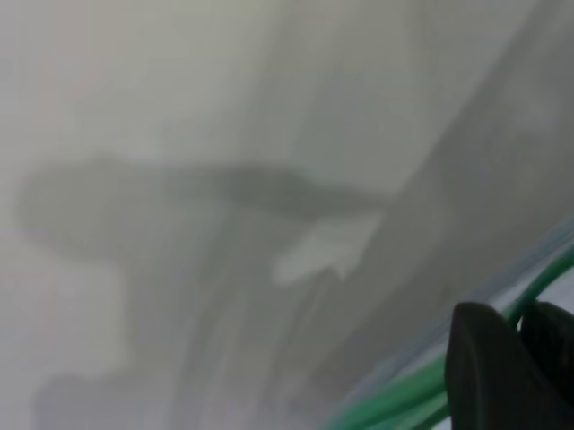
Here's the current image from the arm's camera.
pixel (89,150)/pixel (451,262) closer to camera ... pixel (89,150)
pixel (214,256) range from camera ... 18 cm
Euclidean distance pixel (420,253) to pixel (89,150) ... 12 cm
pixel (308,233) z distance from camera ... 19 cm
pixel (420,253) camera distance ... 20 cm
